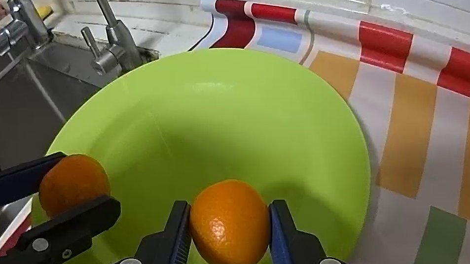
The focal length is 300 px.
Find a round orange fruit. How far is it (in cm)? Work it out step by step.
Location: (229, 215)
Opposite edges: (189, 225), (270, 225)
Span in the image = 270 - 189 = 81 px
True span ≈ 2.9 cm
Depth = focal length * true span / span in the image = 300 * 2.9 / 81 = 10.7 cm
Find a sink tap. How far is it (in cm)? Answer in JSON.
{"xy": [119, 36], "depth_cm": 28.1}
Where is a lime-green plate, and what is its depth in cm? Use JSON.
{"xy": [185, 122], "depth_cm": 22.0}
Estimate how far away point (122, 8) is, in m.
0.38
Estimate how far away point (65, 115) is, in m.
0.30
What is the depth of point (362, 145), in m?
0.16
